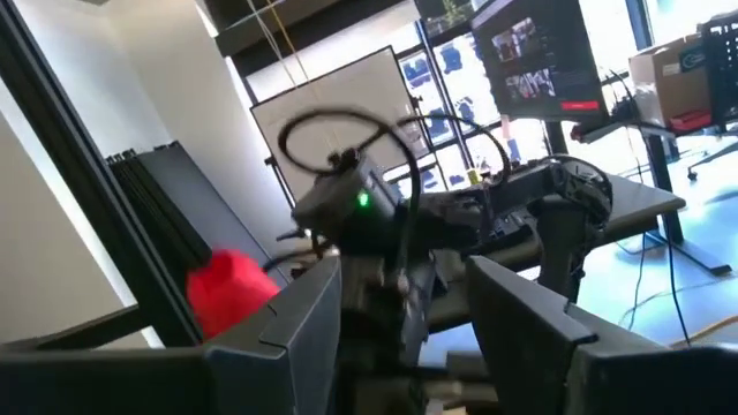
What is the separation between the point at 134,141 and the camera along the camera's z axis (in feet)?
9.580

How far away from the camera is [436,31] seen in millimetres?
3230

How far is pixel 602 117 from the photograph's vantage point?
69.3 centimetres

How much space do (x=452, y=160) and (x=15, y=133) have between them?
2.885 m

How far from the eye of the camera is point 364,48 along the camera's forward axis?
10.889 ft

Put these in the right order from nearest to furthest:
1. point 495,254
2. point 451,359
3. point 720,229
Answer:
point 451,359
point 495,254
point 720,229

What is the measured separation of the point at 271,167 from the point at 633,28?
10.462 ft

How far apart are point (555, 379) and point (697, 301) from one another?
2.315 metres

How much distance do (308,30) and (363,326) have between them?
11.618 feet

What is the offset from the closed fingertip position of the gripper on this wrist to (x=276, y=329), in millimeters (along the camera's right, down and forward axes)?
(-27, 2, -46)

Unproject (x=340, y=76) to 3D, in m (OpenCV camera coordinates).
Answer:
(-0.283, -1.069, 3.056)

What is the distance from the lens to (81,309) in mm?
2268

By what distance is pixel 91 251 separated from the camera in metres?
2.184

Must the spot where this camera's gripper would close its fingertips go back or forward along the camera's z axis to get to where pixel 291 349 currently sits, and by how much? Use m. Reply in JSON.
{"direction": "back", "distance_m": 0.052}

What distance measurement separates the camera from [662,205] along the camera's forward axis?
71.5 cm

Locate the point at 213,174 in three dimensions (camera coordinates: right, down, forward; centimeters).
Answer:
(-142.9, -29.0, 330.2)

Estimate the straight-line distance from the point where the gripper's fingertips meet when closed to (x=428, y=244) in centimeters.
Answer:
20.6

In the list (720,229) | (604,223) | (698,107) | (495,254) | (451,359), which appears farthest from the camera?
(720,229)

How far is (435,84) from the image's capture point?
10.881 feet

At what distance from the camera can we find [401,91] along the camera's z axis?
9.943ft

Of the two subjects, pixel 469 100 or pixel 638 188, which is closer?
pixel 638 188

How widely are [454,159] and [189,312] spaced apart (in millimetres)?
2939

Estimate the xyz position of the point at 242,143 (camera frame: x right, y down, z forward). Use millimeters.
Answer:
(-1149, -554, 3236)

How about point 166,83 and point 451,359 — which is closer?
point 451,359

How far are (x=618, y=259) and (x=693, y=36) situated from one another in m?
1.296

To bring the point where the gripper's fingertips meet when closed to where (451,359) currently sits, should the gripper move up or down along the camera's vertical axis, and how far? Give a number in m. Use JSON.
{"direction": "down", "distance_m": 0.071}

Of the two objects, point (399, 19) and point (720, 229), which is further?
point (399, 19)
